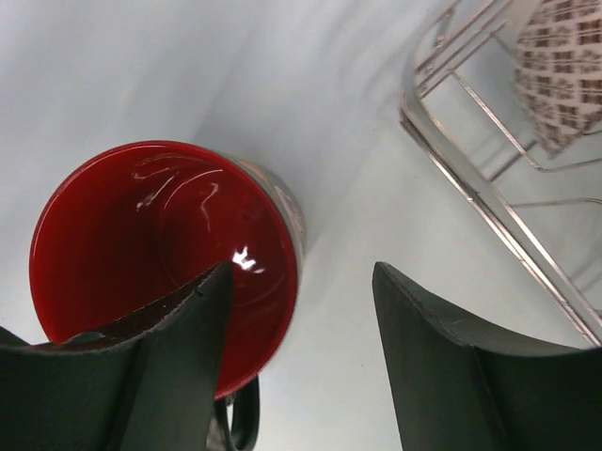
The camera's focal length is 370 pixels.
[request] What distance is the pinkish bowl near <560, 74> from the camera at? Roughly is fine.
[reply] Roughly 14 cm.
[request] Which is the closer of the two, the point at <192, 38> or the handle near <243, 417>?
[reply] The handle near <243, 417>.
[request] If I drew a straight line from the pinkish bowl near <560, 74> to the handle near <243, 417>, how long would it be? Roughly is fine.
[reply] Roughly 20 cm.
[request] Camera-to-point at <415, 25> range? Roughly is fine.
[reply] Roughly 23 cm.
[request] Okay, the point at <134, 166> versus the point at <503, 152>: which one's closer to the camera?
[reply] The point at <134, 166>.
[request] Give me the depth of the point at <134, 127>. Roughly is fine.
[reply] Roughly 25 cm.
[request] How far away does the point at <125, 197> sit from the point where this was shot? Roughly is fine.
[reply] Roughly 17 cm.
[request] Estimate the distance that separates the point at <192, 38> and the point at <125, 197>. Roughly is fine.
[reply] Roughly 13 cm.
